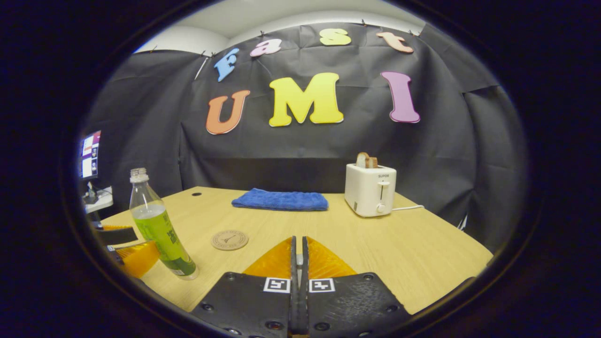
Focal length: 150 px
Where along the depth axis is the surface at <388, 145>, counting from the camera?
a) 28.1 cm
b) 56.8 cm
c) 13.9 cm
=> b
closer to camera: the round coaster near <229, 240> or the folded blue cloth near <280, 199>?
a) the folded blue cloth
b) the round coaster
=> b
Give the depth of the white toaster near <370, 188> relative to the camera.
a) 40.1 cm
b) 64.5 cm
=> a
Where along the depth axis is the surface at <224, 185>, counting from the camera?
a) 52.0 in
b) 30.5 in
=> b
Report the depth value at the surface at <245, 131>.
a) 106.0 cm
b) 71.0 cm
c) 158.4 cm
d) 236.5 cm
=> b
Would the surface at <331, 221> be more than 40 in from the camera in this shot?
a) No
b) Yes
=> a
